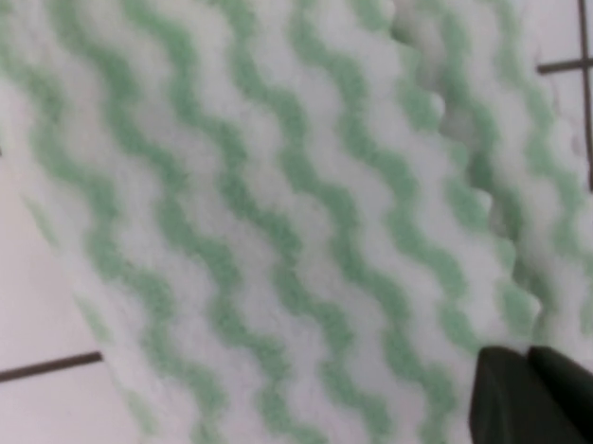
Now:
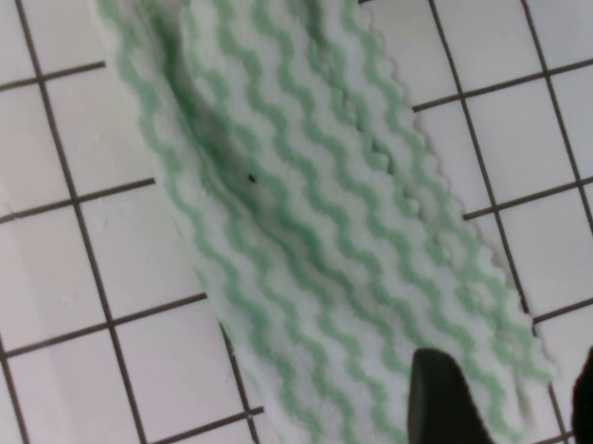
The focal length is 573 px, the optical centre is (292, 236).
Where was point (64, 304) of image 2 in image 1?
out of view
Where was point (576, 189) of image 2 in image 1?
out of view
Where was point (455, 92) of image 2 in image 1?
out of view
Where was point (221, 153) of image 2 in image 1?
out of view
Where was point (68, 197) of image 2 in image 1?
out of view
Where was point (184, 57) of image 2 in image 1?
out of view
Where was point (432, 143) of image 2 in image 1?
out of view
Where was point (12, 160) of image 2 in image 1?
out of view
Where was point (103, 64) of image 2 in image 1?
out of view
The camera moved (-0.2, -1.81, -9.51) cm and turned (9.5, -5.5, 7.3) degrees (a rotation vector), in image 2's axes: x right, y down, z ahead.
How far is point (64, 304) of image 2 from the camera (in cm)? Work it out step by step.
Same point in image 1: out of view, so can't triangulate
Estimated depth ≈ 21.3 cm
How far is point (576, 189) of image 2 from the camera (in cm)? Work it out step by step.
Same point in image 1: out of view, so can't triangulate
Estimated depth ≈ 24.4 cm
